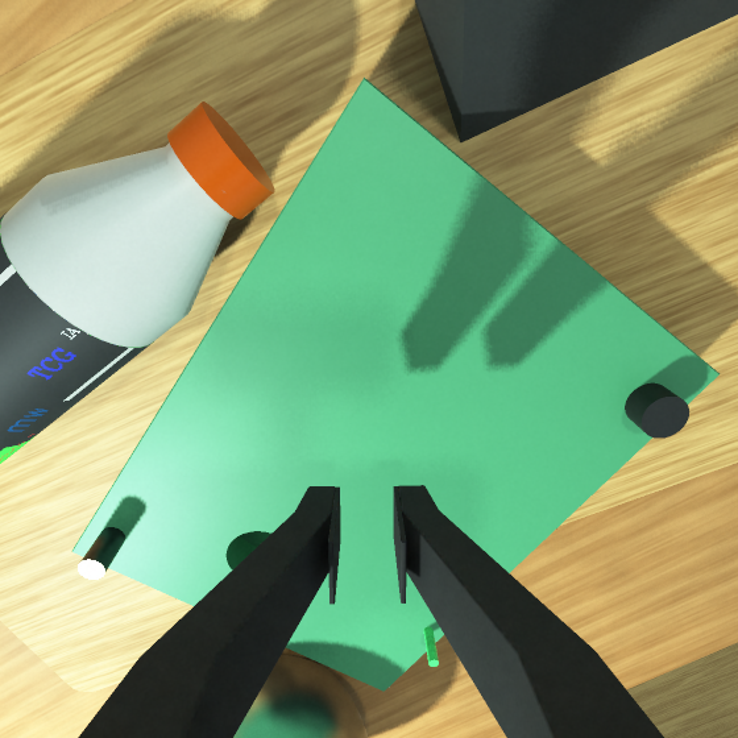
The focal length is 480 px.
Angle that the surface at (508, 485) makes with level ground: 0°
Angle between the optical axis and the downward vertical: 23°
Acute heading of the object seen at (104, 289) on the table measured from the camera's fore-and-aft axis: 58°
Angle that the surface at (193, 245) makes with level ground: 53°
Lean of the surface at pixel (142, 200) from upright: 64°
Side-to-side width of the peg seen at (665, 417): 17 millimeters
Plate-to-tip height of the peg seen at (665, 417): 11 millimeters
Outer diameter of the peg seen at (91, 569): 10 millimeters
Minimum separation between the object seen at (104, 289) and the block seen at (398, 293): 5 millimeters
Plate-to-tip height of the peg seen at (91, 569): 18 millimeters
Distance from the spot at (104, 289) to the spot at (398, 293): 89 millimeters
